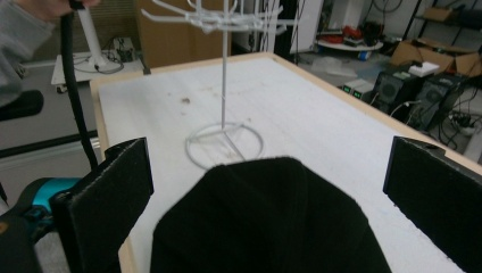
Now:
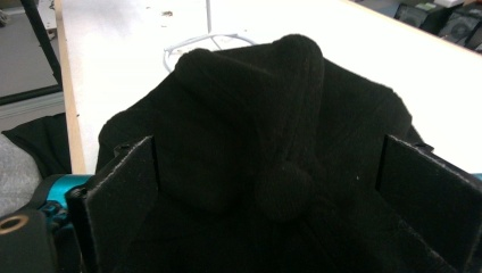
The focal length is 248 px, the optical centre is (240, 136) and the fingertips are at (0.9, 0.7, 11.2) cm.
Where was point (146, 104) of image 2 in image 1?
[185, 205]
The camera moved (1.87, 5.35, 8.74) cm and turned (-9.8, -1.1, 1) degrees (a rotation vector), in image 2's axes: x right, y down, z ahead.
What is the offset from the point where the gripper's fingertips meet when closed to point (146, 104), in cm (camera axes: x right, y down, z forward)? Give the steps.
Same point in image 1: (185, 205)
Lens distortion: small
Corrected for the turn = (185, 205) rotated by (9.8, 1.1, -1) degrees = (192, 162)
Disparity in y = 162 - 104 = 58 px
Pixels from centre = 162 - 136 = 26 px
Depth = (focal length * move down - pixels from centre * move ahead) / disparity = (248 * 5.35 - 26 * 8.74) / 58 = (1326.8 - 227.24) / 58 = 1099.56 / 58 = 19.0 cm
Right of the camera = (x - centre x) * depth / focal length = (146 - 240) * 19.0 / 248 = -7.2 cm
Down from the camera = (y - centre y) * depth / focal length = (104 - 136) * 19.0 / 248 = -2.5 cm
From the fingertips = (right, down, depth) - fingertips = (-7.2, -2.5, 19.0) - (0.9, 0.7, 11.2) = (-8.1, -3.2, 7.8) cm
Would the fingertips close on that exact spot? no
